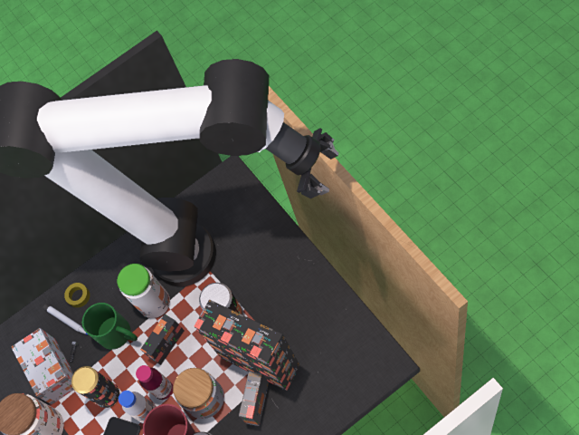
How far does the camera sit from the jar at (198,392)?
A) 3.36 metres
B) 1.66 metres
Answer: B)
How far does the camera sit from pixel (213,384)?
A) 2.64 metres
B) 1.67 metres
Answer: B)
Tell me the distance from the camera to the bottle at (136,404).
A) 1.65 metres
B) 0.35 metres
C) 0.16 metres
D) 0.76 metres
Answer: A)
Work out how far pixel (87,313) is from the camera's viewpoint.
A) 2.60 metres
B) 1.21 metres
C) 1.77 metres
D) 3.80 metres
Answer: C)
